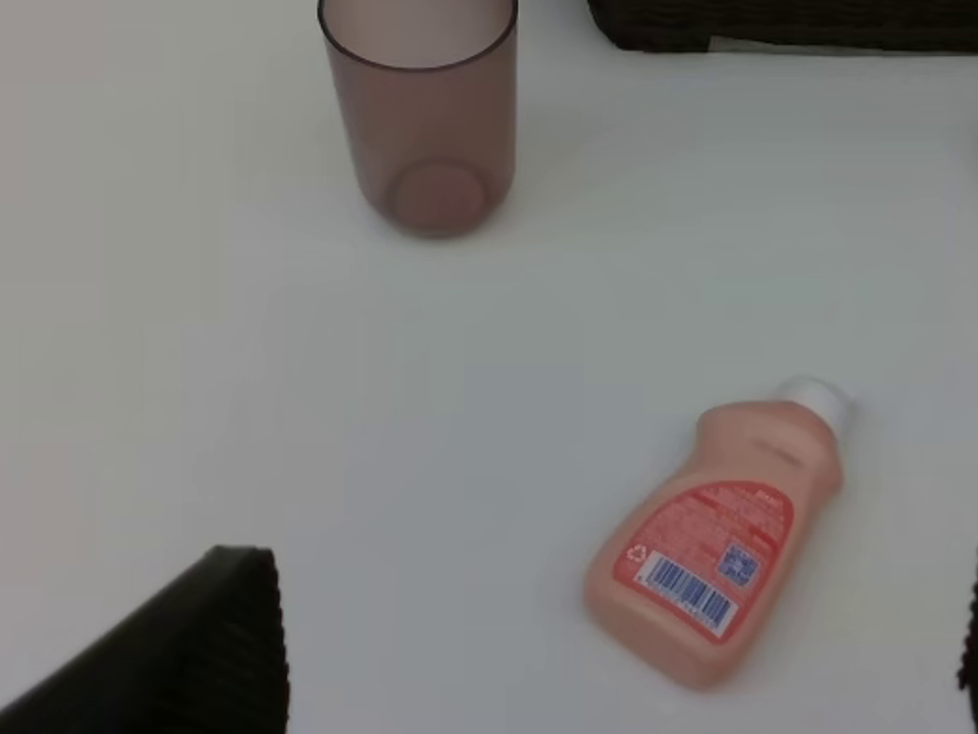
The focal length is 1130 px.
Question: How far would the fingers have to move in a straight line to touch the translucent mauve cup, in inches? Just the number.
Answer: 13.8

Question: How far would the fingers have to move in a straight line to touch the pink bottle, in inches? Just the number.
Answer: 9.4

